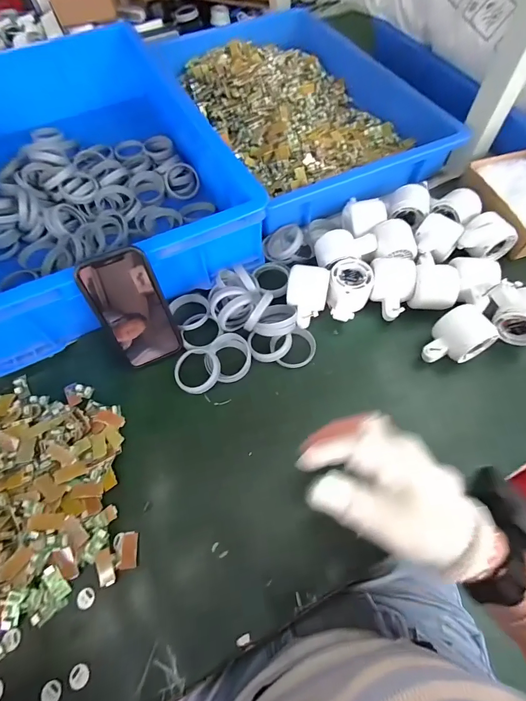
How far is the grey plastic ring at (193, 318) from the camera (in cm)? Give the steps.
Opposite edges: (173, 316), (207, 299)
Actual size parallel to the image plane ≈ 5.2 cm
Size in pixels = √((207 - 173)² + (316 - 299)²) = 38 px
Focal length ≈ 350 px
Distance = focal length × actual size / size in pixels = 350 × 5.2 / 38 = 47.9 cm
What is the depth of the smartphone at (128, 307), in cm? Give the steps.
Opposite edges: (105, 254), (153, 362)
Actual size parallel to the image plane ≈ 14.0 cm
Size in pixels = √((153 - 105)² + (362 - 254)²) = 118 px
Distance = focal length × actual size / size in pixels = 350 × 14.0 / 118 = 41.5 cm
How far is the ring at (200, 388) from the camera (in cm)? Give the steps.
Opposite edges: (174, 370), (221, 370)
Actual size parallel to the image plane ≈ 5.9 cm
Size in pixels = 221 - 174 = 47 px
Distance = focal length × actual size / size in pixels = 350 × 5.9 / 47 = 43.9 cm
